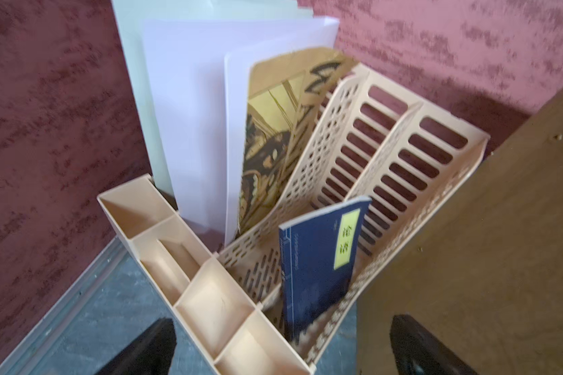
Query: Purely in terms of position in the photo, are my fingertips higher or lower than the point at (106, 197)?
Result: Lower
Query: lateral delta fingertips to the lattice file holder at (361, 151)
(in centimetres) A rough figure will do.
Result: Right 13 cm
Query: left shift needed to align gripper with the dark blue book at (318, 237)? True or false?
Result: False
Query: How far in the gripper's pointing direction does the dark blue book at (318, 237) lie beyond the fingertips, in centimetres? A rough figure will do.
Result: 17 cm
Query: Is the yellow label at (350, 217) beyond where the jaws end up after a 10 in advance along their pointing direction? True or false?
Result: False
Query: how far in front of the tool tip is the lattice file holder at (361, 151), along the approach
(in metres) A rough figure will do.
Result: 0.30 m
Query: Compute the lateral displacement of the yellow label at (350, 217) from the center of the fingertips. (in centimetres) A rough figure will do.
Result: Right 9 cm
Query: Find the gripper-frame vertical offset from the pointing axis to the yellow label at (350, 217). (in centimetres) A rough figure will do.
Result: Down 7 cm
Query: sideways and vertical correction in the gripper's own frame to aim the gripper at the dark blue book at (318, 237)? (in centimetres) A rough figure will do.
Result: Right 4 cm, then down 8 cm
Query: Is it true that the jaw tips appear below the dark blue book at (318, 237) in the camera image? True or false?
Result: True
